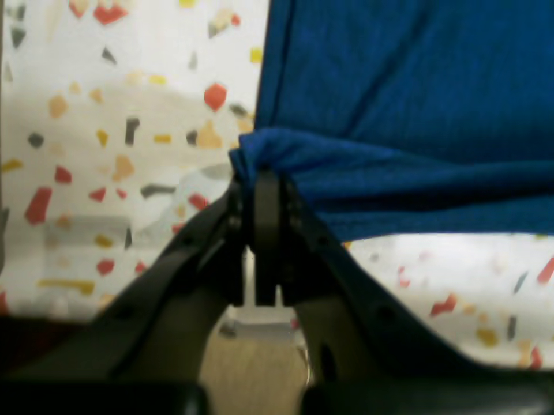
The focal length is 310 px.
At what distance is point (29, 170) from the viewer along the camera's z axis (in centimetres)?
15.8

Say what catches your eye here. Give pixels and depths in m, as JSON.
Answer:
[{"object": "table", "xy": [113, 144], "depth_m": 0.169}, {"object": "t-shirt", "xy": [432, 114], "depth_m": 0.185}]

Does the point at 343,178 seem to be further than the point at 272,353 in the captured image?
No

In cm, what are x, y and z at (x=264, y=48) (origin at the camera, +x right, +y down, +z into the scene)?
(-0.7, -8.6, 17.0)

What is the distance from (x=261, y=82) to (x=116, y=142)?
8.6 centimetres

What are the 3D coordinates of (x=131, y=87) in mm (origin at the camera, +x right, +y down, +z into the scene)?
(-79, -65, 165)

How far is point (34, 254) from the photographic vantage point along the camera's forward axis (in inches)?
6.56

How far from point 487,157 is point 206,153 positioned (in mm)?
160

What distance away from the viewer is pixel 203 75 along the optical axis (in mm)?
169

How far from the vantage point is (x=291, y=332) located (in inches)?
7.17

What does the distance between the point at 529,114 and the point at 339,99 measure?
4.41 inches

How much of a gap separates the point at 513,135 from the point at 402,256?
0.094m

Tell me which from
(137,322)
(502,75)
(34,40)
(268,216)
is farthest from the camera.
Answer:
(502,75)

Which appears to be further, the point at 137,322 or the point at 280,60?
the point at 280,60

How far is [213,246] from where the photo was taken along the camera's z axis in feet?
0.277

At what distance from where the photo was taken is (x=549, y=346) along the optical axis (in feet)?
0.677

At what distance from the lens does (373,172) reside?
0.165 m

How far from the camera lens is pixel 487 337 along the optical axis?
202mm
